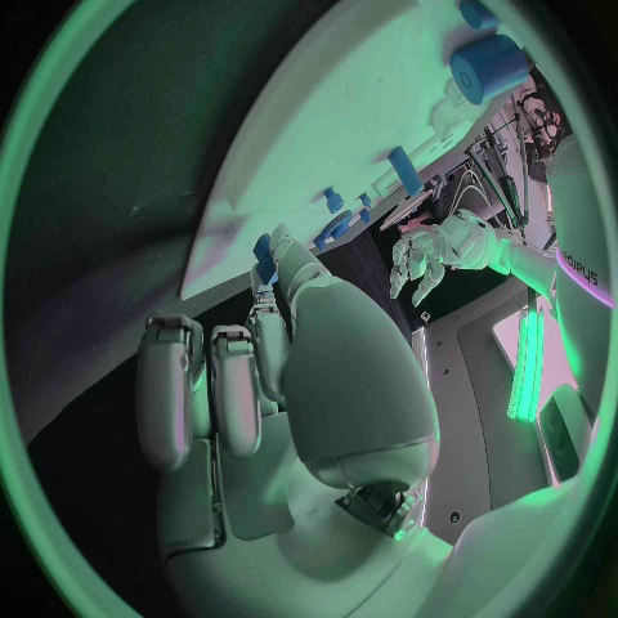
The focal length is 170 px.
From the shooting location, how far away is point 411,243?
31.9 cm

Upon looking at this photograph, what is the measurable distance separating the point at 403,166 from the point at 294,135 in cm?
11.5

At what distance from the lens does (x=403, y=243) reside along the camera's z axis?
1.042 feet

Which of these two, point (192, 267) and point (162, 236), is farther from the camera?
point (192, 267)

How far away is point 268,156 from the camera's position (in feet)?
0.21

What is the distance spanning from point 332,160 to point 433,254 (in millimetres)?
337

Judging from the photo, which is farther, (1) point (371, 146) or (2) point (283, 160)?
(1) point (371, 146)

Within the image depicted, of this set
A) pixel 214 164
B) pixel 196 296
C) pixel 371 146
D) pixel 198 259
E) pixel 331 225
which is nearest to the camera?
pixel 214 164

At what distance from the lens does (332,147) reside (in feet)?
0.27

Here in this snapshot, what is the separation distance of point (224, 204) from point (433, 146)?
0.26 m

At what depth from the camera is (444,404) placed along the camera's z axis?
51.64 inches

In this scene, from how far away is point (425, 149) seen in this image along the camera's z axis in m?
0.16

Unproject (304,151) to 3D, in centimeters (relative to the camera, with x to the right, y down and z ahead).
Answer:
(0.0, -6.3, 7.4)

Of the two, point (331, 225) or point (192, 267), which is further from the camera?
point (331, 225)

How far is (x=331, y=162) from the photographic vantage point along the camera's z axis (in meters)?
0.10

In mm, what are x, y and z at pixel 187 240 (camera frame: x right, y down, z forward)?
(-82, -39, 102)

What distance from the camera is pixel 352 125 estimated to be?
0.230 feet

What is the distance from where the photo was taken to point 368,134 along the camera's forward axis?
8.5 centimetres

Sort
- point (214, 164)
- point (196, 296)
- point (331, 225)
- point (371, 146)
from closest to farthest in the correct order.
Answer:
point (214, 164) < point (371, 146) < point (196, 296) < point (331, 225)

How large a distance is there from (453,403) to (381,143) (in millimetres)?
1996

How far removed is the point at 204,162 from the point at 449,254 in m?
0.43

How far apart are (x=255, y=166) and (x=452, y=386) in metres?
2.18

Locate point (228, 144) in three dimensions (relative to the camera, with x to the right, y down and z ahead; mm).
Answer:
(-37, -64, 65)
